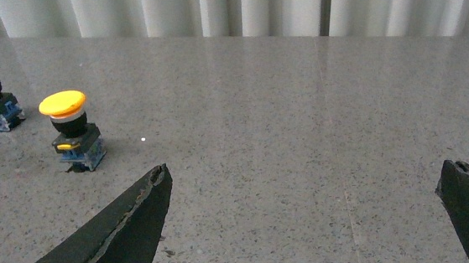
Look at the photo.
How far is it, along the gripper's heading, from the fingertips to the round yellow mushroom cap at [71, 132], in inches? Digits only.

7.3

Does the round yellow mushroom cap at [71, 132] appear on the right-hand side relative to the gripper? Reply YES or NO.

NO

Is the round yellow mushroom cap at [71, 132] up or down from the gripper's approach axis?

down

